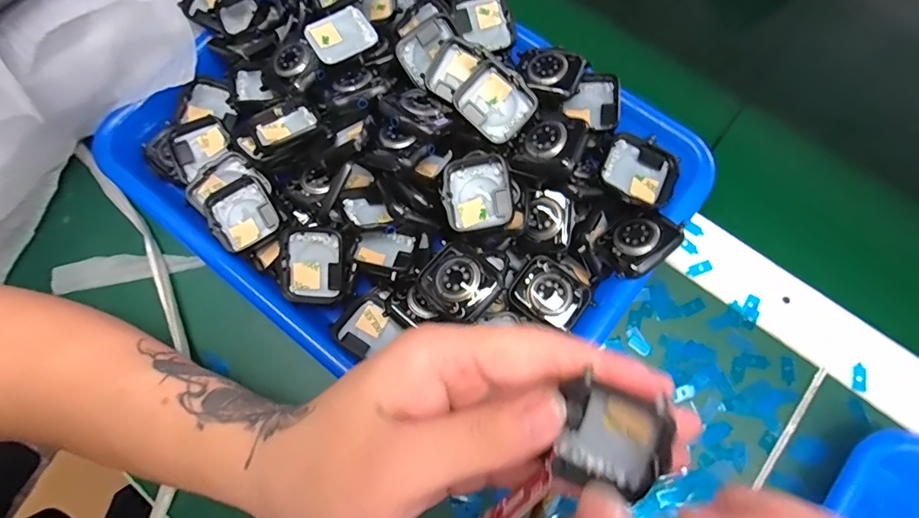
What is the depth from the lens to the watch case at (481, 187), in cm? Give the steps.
Edges: (477, 153), (477, 231)
True size parallel to the image plane ≈ 4.4 cm
Apparent size = 231 - 153 = 78 px
Focal length ≈ 470 px
Distance from the camera = focal length * true size / apparent size = 470 * 4.4 / 78 = 26.5 cm
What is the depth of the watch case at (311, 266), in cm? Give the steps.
Edges: (311, 229), (311, 304)
True size parallel to the image plane ≈ 4.3 cm
Apparent size = 304 - 229 = 75 px
Distance from the camera = focal length * true size / apparent size = 470 * 4.3 / 75 = 26.9 cm
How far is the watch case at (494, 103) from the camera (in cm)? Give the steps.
Edges: (465, 81), (519, 132)
True size parallel to the image plane ≈ 4.3 cm
Apparent size = sqrt((519 - 465)^2 + (132 - 81)^2) = 74 px
Distance from the camera = focal length * true size / apparent size = 470 * 4.3 / 74 = 27.3 cm
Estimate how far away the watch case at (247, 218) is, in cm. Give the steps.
Edges: (211, 230), (270, 196)
True size parallel to the image plane ≈ 4.2 cm
Apparent size = sqrt((270 - 211)^2 + (230 - 196)^2) = 68 px
Distance from the camera = focal length * true size / apparent size = 470 * 4.2 / 68 = 29.0 cm
